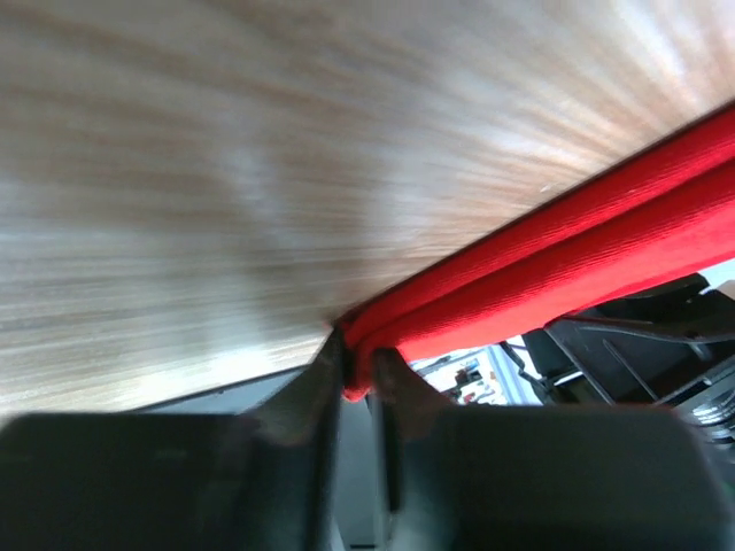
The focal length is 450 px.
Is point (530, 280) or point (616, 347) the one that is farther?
point (616, 347)

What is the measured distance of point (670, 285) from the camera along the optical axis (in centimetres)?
30.5

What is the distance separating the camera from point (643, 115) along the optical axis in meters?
0.06

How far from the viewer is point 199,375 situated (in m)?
0.14

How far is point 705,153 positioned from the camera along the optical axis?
0.244ft

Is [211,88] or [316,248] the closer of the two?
[211,88]

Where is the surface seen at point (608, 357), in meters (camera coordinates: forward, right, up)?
(0.293, 0.157, -0.052)

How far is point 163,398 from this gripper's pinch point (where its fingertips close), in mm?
78

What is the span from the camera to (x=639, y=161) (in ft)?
0.26

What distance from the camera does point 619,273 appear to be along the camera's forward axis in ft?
0.34

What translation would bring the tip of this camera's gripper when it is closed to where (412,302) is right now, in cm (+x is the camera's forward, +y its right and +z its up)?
(-3.6, 1.4, 1.2)

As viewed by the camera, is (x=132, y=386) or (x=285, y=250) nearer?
(x=285, y=250)

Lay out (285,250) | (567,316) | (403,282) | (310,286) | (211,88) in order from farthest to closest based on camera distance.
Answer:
(567,316)
(403,282)
(310,286)
(285,250)
(211,88)

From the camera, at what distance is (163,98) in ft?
0.10

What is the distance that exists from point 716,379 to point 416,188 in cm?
31.1

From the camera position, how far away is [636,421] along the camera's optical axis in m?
0.03

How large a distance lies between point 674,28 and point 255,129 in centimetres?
4.1

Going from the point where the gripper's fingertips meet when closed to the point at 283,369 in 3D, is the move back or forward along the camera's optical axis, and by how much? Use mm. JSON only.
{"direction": "forward", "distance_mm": 61}

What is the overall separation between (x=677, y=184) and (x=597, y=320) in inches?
9.12

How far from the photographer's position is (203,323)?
0.279 feet

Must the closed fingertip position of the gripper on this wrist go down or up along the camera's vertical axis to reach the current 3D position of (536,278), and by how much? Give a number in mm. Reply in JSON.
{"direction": "up", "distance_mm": 18}

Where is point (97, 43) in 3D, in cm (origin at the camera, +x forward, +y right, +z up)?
(2.4, -1.5, 1.3)

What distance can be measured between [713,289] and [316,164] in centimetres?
34.6

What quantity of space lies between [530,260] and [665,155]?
0.03 m

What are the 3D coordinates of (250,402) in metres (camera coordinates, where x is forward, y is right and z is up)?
(0.216, -0.056, -0.060)

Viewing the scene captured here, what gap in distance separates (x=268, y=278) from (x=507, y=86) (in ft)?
0.15

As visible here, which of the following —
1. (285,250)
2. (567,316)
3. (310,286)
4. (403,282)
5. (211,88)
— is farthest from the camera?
(567,316)
